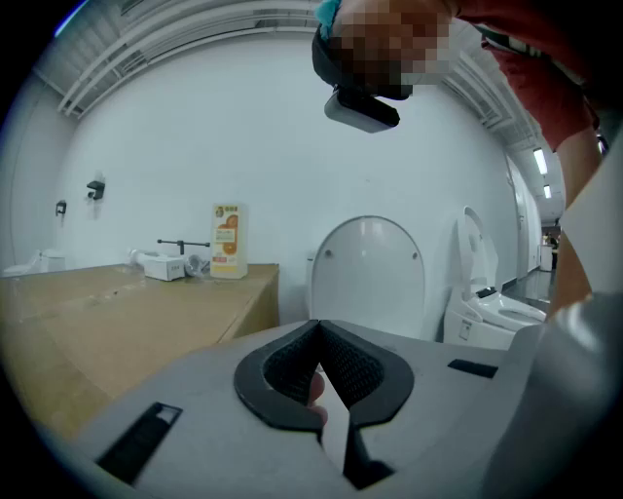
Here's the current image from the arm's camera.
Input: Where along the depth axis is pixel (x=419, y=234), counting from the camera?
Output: Depth: 0.677m.
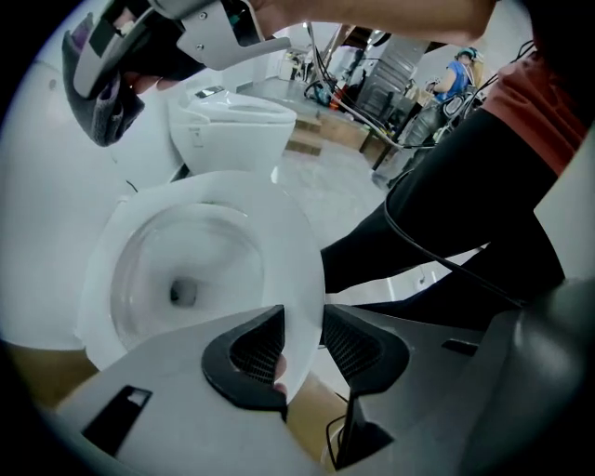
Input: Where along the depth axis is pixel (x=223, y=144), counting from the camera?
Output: Depth: 0.527m.
